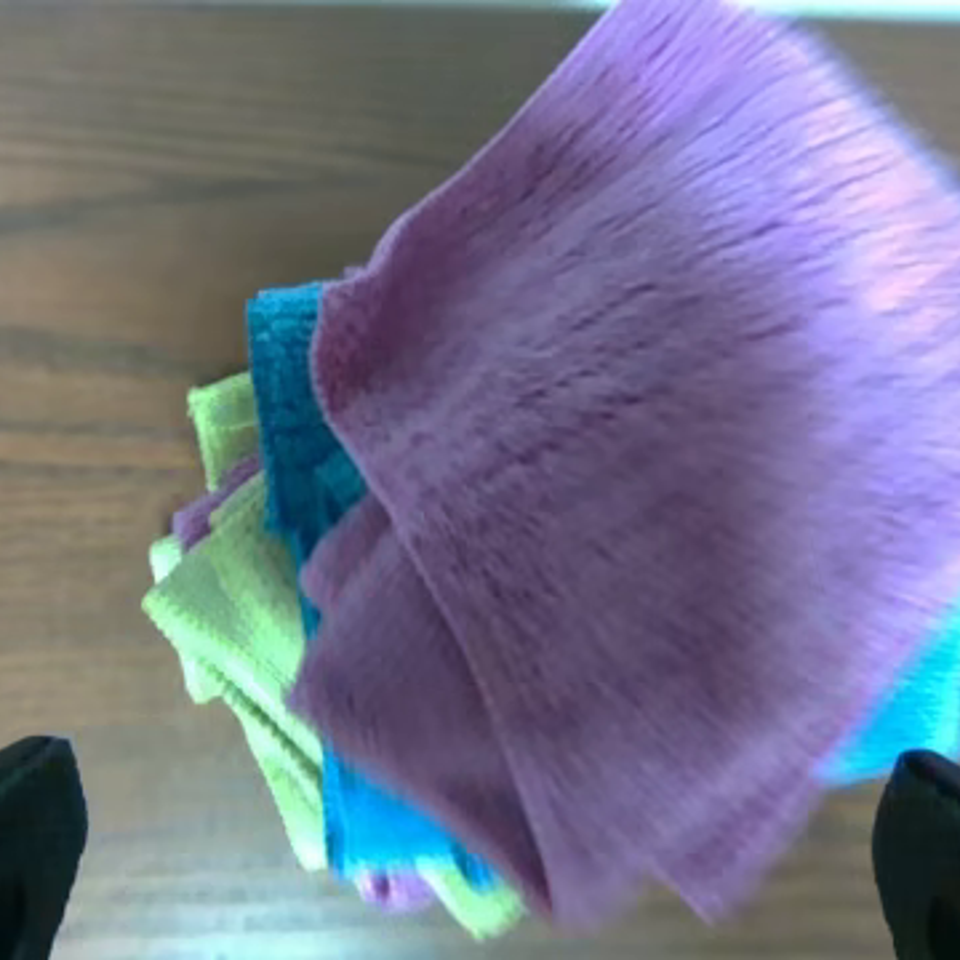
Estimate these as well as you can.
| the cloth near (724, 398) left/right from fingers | 1.6 inches right |
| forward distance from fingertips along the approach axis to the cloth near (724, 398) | 2.3 inches |
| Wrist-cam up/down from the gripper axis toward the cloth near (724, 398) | Up |
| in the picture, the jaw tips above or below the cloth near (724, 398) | Below |
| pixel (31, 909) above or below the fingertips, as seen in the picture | Below |
